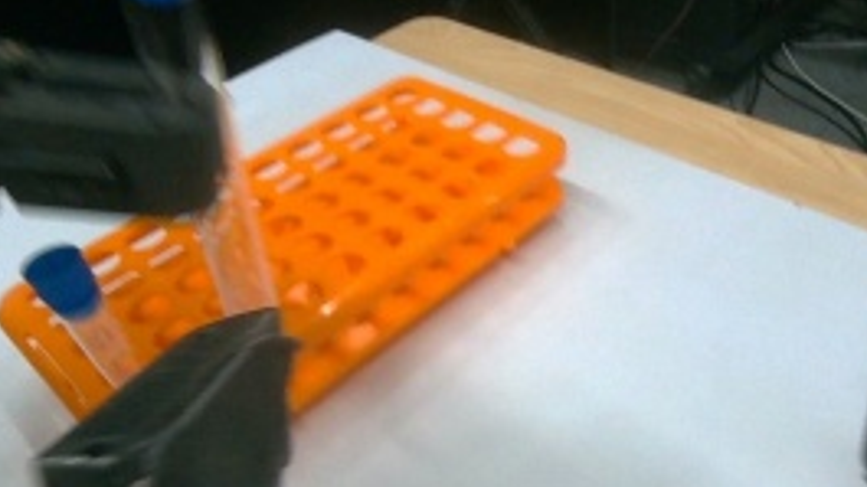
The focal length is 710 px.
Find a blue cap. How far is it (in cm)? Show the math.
Location: (57, 269)
Endpoints: (43, 253), (90, 312)
Size in pixels = √((90 - 43)² + (312 - 253)²) = 75 px
Physical size ≈ 2.1 cm
Depth = focal length × physical size / size in pixels = 710 × 2.1 / 75 = 19.9 cm
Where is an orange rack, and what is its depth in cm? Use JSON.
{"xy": [407, 187], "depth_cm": 33.3}
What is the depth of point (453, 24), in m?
0.62
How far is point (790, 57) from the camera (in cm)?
178.7
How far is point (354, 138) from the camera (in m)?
0.37
